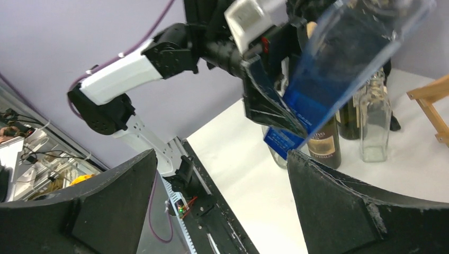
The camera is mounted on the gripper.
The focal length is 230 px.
The axial distance from the jaws to the bottle at x=323, y=144 is 21.9 cm.
In the photo, the bottle at x=323, y=144 is found to the right of the gripper.
